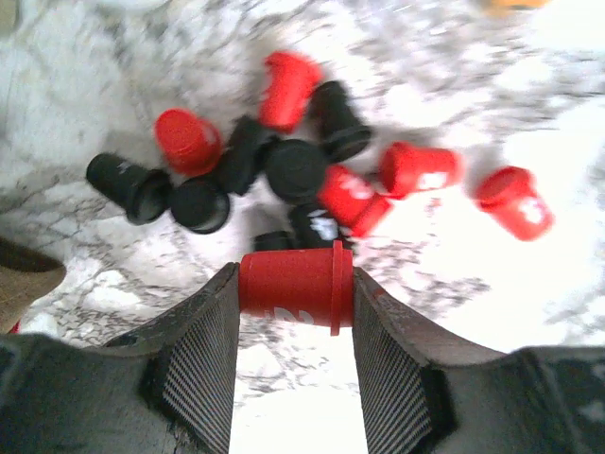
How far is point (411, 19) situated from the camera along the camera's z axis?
0.812ft

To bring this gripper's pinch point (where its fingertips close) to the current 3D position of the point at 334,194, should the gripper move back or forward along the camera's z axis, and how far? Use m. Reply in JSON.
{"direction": "forward", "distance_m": 0.067}

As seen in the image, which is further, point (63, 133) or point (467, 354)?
point (63, 133)

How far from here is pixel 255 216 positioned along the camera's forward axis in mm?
241

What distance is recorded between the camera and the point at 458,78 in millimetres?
250

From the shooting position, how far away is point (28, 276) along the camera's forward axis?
0.19 meters

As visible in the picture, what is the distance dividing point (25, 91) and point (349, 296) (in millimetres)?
241

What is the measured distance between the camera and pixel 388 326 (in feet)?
0.28

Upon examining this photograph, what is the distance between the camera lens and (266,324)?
0.794 ft

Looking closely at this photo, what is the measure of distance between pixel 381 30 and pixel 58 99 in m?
0.21

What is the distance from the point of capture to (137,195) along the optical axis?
20.3 cm

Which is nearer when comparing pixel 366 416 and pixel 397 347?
pixel 397 347

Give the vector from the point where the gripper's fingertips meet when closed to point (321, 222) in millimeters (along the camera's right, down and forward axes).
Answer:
(18, -21, 67)

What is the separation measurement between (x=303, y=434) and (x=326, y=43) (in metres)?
0.26

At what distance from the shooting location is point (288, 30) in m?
0.24

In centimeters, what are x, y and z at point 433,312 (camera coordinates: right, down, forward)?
(8.9, 5.7, 25.0)

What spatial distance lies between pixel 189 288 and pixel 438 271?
0.17 m

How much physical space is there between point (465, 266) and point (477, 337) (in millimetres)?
49

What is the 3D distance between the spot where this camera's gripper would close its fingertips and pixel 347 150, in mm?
102

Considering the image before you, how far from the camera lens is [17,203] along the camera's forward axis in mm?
231

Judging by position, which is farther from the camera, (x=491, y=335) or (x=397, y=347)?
(x=491, y=335)

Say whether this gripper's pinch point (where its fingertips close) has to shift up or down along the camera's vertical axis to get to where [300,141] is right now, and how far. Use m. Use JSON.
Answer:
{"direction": "up", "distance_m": 0.066}

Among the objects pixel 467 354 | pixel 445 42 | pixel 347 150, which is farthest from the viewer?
pixel 445 42

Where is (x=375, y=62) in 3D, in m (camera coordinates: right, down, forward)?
(0.049, -0.111, 0.246)

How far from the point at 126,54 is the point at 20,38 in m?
0.07

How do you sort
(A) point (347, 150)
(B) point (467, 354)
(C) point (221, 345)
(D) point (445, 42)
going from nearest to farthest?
(B) point (467, 354) → (C) point (221, 345) → (A) point (347, 150) → (D) point (445, 42)

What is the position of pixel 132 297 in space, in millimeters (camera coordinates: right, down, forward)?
(-108, 44, 236)
